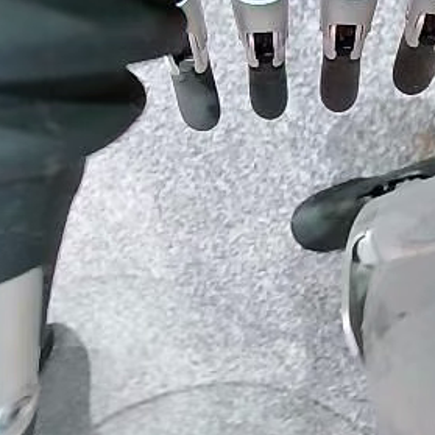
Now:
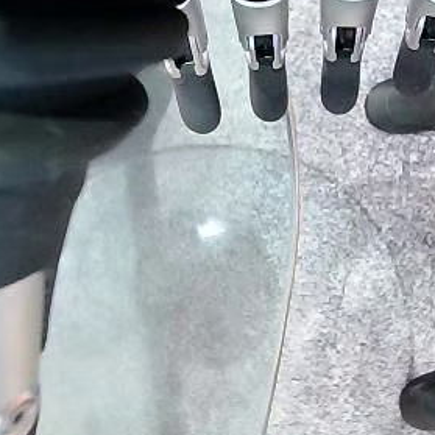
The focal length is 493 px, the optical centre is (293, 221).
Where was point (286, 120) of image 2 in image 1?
[214, 351]
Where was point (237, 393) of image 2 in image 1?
out of view
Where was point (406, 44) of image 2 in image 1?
on the gripper
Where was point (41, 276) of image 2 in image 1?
on the gripper
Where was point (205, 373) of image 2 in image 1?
out of view
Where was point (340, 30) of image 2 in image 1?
on the gripper
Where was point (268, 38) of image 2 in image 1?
on the gripper
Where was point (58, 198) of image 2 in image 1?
on the gripper
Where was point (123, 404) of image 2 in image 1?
out of view
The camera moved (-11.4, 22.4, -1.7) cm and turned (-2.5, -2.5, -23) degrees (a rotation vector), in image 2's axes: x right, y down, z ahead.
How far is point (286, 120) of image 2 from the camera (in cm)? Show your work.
Match in image 1: (214, 351)
Lens distortion: small
Without the rotation = (214, 351) rotated by (2.5, 2.5, 23) degrees = (197, 292)
Parallax in y = 292 - 120 = 172 px
Pixels from centre = 292 - 221 = 71 px
Depth = (focal length * move down - pixels from centre * move ahead) / parallax = (493 * 22.4 - 71 * (-1.7)) / 172 = (11043.2 - (-120.7)) / 172 = 11163.9 / 172 = 64.9 cm
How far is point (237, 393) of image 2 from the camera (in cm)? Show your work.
Match in image 1: out of view, so can't triangulate
Depth by eye ~ 72.7 cm
